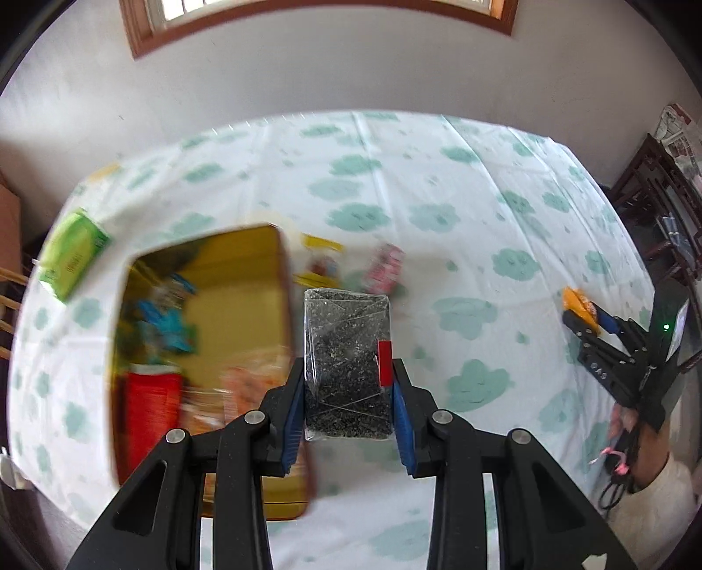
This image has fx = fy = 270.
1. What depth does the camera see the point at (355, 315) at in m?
About 0.119 m.
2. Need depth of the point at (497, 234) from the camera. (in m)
About 0.293 m.
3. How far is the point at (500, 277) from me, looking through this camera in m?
About 0.266 m.
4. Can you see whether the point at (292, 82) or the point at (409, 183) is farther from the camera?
The point at (292, 82).
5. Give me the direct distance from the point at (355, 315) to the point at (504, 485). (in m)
About 0.090 m.
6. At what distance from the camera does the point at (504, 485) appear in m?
About 0.052 m.
